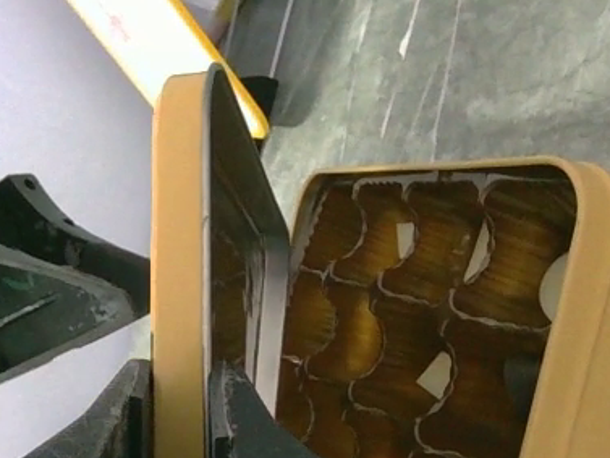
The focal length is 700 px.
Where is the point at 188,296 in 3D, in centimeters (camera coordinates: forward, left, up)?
(12.8, 2.2, -1.3)

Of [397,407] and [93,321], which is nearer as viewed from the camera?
[397,407]

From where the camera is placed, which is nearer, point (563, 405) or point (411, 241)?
point (563, 405)

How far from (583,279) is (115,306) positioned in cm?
18.3

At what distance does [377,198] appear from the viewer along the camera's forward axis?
29.9 cm

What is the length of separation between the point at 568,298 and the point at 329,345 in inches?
5.58

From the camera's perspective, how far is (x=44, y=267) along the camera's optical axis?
11.48 inches

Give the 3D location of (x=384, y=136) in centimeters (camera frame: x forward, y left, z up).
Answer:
(40.3, -4.2, 5.0)

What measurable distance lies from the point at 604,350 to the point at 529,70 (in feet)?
0.520

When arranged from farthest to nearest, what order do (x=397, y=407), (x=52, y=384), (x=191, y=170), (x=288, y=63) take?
(x=52, y=384), (x=288, y=63), (x=397, y=407), (x=191, y=170)

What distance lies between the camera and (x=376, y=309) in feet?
0.899

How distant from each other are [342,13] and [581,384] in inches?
14.43

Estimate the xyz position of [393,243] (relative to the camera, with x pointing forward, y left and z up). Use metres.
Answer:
(0.286, -0.034, -0.006)

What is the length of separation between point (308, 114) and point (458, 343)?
0.992ft

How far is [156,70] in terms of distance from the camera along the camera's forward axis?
64.4cm

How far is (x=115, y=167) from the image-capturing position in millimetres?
849

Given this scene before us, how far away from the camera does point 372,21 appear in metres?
0.448

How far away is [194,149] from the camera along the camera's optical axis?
5.26 inches

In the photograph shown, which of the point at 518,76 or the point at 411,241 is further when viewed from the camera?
the point at 518,76

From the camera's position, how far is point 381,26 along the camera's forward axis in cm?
43.5

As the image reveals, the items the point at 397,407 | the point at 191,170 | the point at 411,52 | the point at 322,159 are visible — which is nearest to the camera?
the point at 191,170

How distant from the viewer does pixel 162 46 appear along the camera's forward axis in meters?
0.554

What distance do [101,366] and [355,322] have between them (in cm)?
65.4
